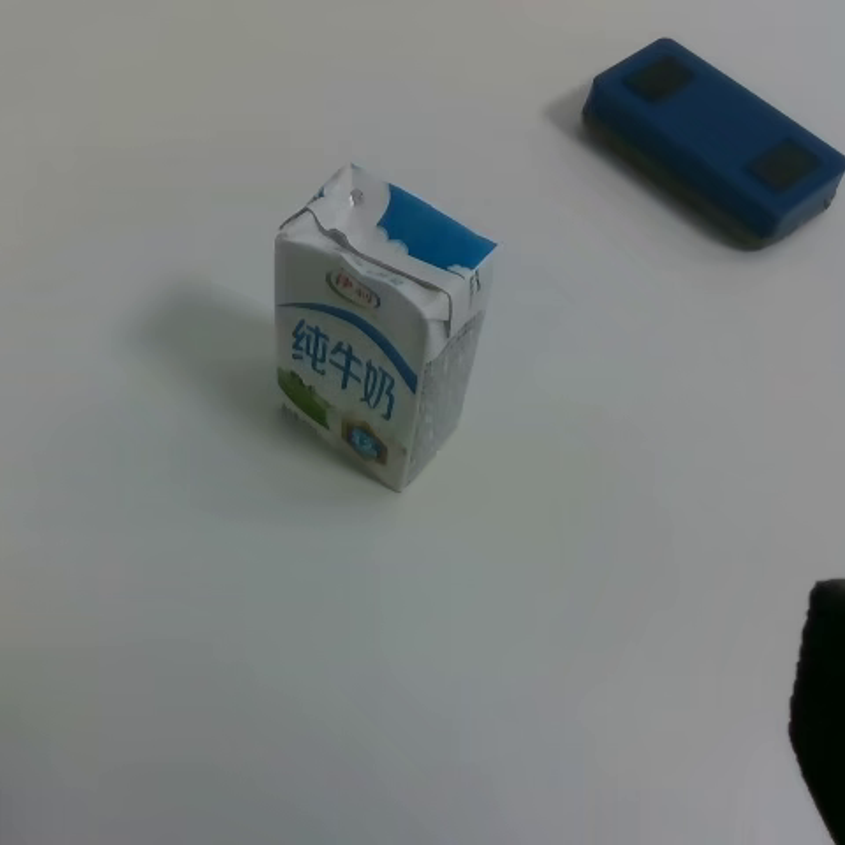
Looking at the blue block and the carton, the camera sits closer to the carton.
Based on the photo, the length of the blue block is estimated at 117 millimeters.
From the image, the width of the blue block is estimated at 61 millimeters.
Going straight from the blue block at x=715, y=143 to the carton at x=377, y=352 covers 225 millimeters.
